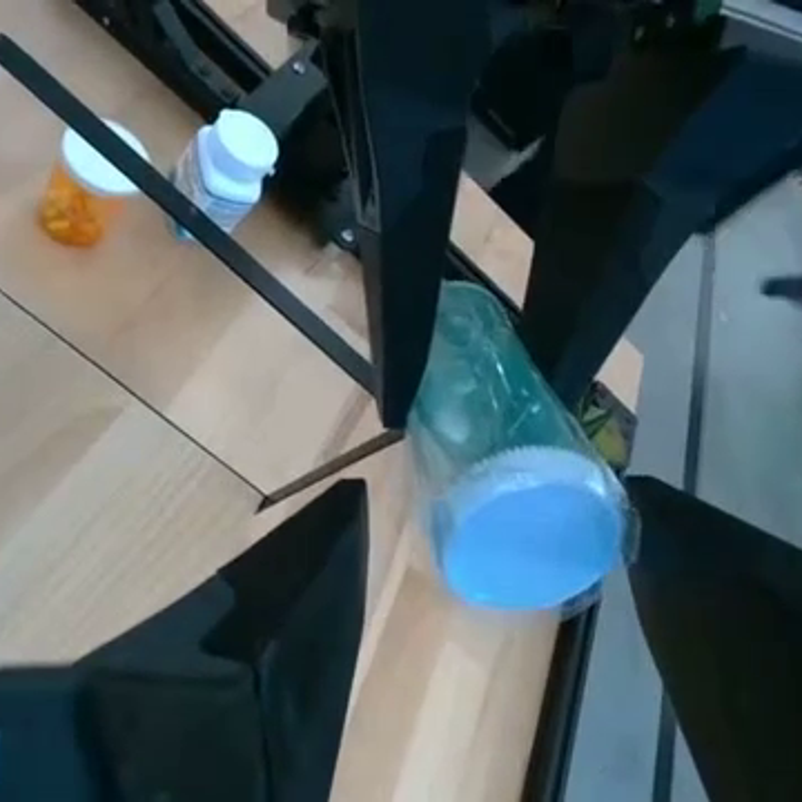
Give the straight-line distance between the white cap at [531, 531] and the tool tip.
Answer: Estimated at 0.7 cm.
